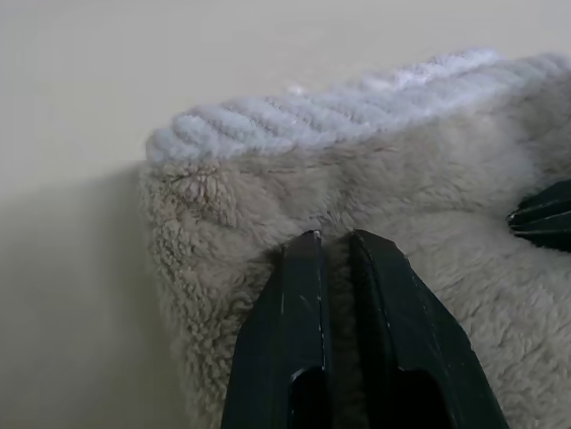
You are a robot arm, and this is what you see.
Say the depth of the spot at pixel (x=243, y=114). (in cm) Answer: Around 11cm.
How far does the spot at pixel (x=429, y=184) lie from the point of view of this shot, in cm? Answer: Around 11cm.
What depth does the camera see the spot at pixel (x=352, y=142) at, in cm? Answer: Around 11cm.
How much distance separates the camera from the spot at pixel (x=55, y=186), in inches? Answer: Around 4in.
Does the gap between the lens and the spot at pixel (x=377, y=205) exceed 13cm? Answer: Nope.
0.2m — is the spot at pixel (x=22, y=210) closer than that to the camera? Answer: Yep.
